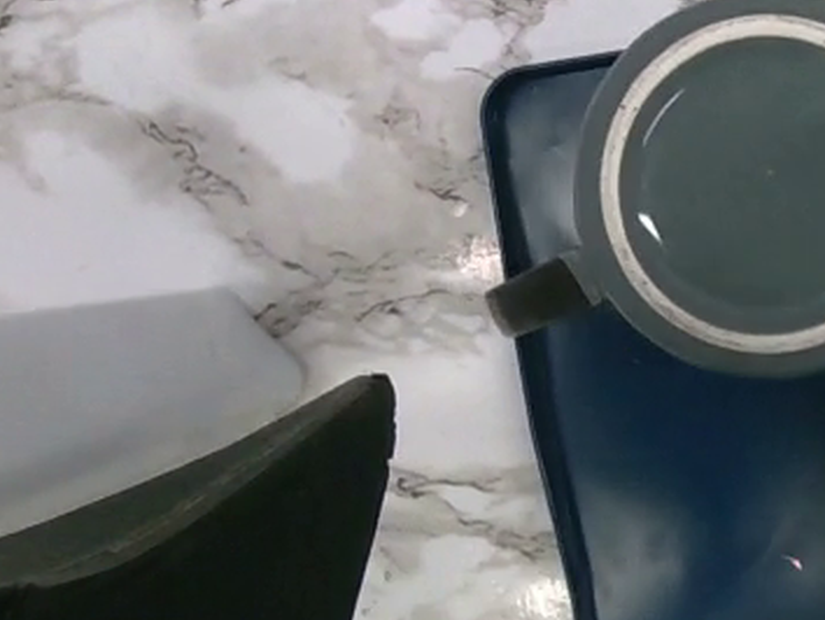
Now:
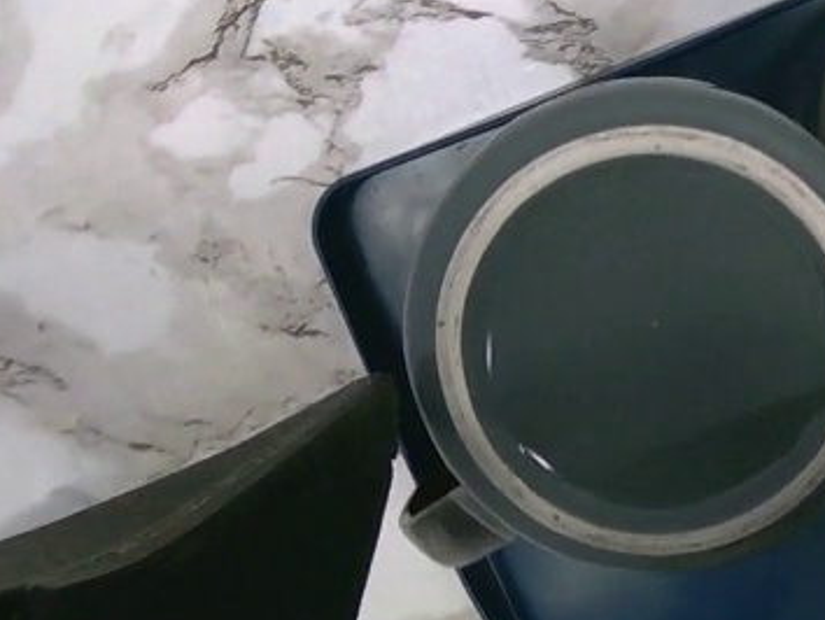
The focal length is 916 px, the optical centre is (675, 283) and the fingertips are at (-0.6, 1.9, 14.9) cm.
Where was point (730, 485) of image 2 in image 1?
[795, 302]
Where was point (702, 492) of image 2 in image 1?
[770, 301]
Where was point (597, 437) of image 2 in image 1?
[703, 241]
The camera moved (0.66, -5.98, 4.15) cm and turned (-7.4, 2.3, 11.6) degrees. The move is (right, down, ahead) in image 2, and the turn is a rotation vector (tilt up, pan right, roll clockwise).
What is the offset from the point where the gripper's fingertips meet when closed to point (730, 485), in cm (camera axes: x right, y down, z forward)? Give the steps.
Match in image 1: (795, 302)
Lens distortion: small
Without the rotation = (795, 302) rotated by (7.4, -2.3, -11.6) degrees = (748, 163)
Shift in y = 163 - 485 = -322 px
Pixels from centre = 163 - 283 = -120 px
Depth = (focal length × move down - pixels from centre × move ahead) / shift = (916 × (-5.98) - (-120) × 4.15) / (-322) = (-5477.68 - (-498)) / (-322) = -4979.68 / (-322) = 15.5 cm
Right of the camera = (x - centre x) × depth / focal length = (730 - 675) × 15.5 / 916 = 0.9 cm
Down from the camera = (y - centre y) × depth / focal length = (485 - 283) × 15.5 / 916 = 3.4 cm
Offset = (right, down, depth) - fingertips = (0.9, 3.4, 15.5) - (-0.6, 1.9, 14.9) = (1.5, 1.5, 0.6) cm
If I closed now, would that point be between the fingertips? maybe
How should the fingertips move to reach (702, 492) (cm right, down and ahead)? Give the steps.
Match in image 1: (770, 301)
Lens distortion: small
Without the rotation = (770, 301) rotated by (7.4, -2.3, -11.6) degrees = (723, 167)
Shift in y = 167 - 492 = -325 px
Pixels from centre = 167 - 283 = -116 px
Depth = (focal length × move down - pixels from centre × move ahead) / shift = (916 × (-5.98) - (-116) × 4.15) / (-325) = (-5477.68 - (-481.4)) / (-325) = -4996.28 / (-325) = 15.4 cm
Right of the camera = (x - centre x) × depth / focal length = (702 - 675) × 15.4 / 916 = 0.5 cm
Down from the camera = (y - centre y) × depth / focal length = (492 - 283) × 15.4 / 916 = 3.5 cm
Offset = (right, down, depth) - fingertips = (0.5, 3.5, 15.4) - (-0.6, 1.9, 14.9) = (1.1, 1.6, 0.5) cm
If I closed now, would that point be between the fingertips? maybe
